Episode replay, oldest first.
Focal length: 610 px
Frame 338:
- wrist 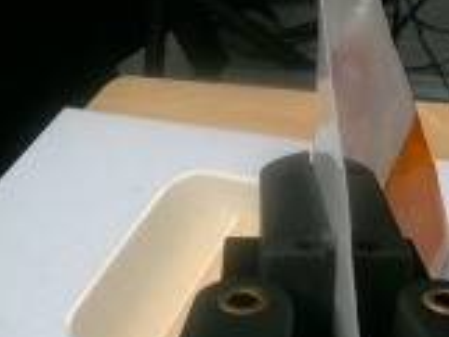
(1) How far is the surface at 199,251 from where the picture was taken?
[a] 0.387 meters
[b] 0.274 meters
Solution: a
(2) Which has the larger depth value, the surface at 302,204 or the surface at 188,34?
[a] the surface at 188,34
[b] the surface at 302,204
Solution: a
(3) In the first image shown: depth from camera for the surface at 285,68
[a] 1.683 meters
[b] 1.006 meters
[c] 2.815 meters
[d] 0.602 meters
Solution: a
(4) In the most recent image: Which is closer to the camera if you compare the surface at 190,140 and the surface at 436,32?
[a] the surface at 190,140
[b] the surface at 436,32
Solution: a
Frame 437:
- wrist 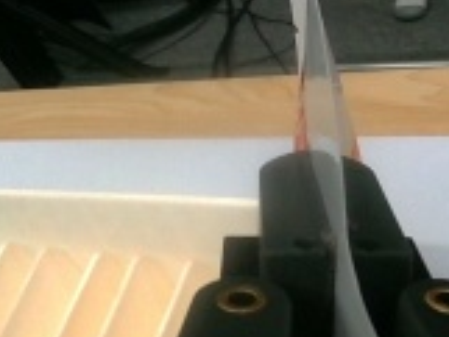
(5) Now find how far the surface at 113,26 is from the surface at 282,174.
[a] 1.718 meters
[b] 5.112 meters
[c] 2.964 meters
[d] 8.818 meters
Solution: a
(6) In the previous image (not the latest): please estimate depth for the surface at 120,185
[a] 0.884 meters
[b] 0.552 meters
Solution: b
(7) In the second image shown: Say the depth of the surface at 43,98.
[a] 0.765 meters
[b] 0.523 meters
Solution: b
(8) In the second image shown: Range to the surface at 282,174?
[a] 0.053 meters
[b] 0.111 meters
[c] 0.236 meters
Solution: b
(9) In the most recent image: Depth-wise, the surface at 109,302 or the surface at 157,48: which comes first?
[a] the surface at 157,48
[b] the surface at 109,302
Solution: b
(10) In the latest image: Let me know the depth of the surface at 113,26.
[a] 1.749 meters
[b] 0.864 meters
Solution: a
